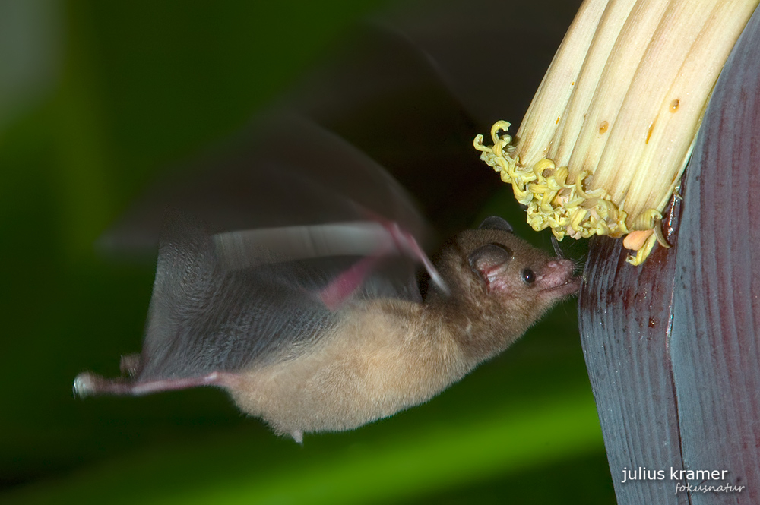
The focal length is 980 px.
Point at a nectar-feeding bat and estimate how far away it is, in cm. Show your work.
Position in the image: (333, 309)
Edges: (74, 381), (576, 279)
Span in the image = √((576 − 74)² + (381 − 279)²) = 512 px
Real span ≈ 8.8 cm
Distance from the camera = focal length × real span / span in the image = 980 × 8.8 / 512 = 16.8 cm
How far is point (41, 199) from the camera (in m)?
0.20
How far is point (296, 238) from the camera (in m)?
0.15
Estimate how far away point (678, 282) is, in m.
0.12
